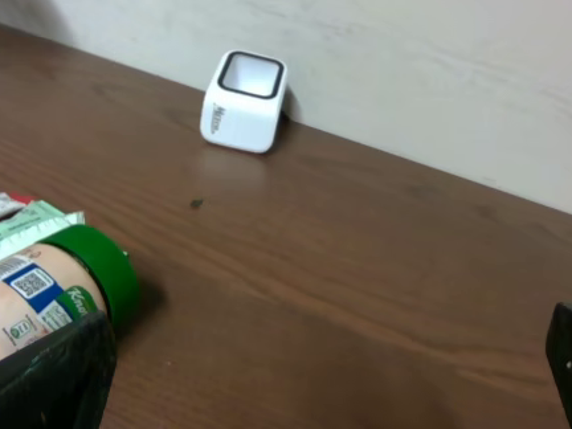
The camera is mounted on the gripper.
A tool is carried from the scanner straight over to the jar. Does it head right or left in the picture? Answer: left
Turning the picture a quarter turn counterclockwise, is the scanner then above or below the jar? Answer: above
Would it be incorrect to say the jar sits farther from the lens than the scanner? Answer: yes
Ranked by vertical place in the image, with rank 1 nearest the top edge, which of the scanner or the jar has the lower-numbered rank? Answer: the scanner
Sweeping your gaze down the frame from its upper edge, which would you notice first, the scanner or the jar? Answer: the scanner
